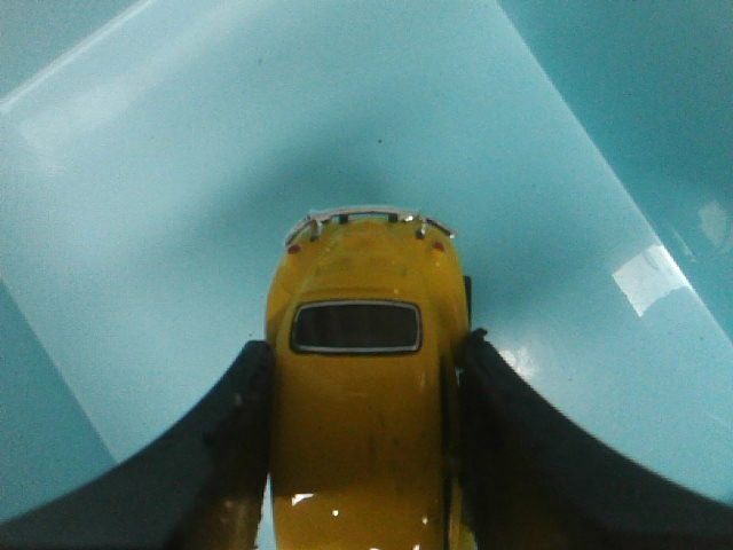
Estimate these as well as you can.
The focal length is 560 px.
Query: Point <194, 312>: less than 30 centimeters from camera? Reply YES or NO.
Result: YES
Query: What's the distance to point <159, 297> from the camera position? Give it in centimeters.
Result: ~21.7 centimeters
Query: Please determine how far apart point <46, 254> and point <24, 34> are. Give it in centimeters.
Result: ~7.9 centimeters
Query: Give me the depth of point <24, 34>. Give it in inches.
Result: ~7.5 inches
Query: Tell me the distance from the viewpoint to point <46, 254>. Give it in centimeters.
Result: ~21.9 centimeters
